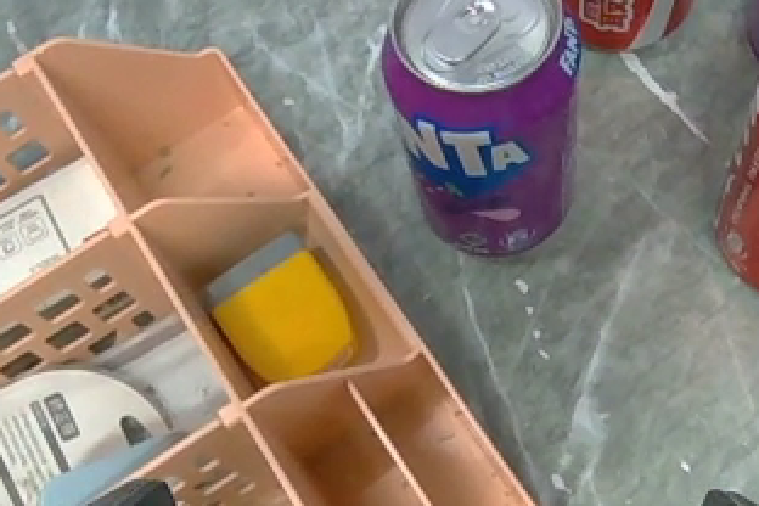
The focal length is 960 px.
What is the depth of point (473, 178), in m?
0.329
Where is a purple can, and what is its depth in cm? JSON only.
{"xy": [480, 62], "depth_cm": 29.4}
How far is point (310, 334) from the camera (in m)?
0.346
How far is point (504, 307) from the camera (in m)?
0.392
